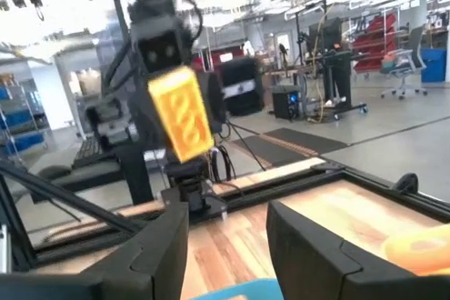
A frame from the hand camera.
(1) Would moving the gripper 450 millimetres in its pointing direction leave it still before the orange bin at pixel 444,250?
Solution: no
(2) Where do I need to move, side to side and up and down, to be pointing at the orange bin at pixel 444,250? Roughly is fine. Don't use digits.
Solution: right two hundred eighty-five millimetres / down one hundred sixty-six millimetres
